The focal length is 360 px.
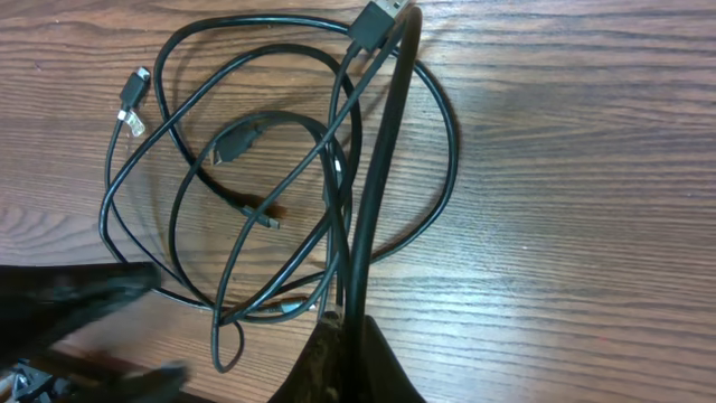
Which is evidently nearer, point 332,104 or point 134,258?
point 332,104

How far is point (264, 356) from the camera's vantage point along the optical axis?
321 millimetres

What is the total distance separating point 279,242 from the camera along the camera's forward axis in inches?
10.40

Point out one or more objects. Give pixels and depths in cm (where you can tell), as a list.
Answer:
- big plug [380,17]
- cables [375,168]
- small white plug [132,112]: 26.1 cm

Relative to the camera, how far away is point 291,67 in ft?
0.69

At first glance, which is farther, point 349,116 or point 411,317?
point 411,317

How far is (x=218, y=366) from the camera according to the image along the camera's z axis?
33.5cm

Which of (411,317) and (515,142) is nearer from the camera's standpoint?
(515,142)

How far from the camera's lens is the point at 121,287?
0.427ft

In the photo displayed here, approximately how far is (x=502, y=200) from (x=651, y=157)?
2.70 inches

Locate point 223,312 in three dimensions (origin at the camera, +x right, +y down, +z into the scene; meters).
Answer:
(-0.111, 0.096, 0.306)

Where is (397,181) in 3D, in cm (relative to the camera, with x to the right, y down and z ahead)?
(2.5, -1.1, 21.5)

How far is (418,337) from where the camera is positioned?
0.26 metres

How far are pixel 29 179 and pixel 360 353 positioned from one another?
408mm

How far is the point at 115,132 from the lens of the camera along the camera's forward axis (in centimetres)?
27.0

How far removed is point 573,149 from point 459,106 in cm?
5.9

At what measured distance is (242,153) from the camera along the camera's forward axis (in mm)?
243

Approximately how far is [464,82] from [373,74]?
0.154 ft
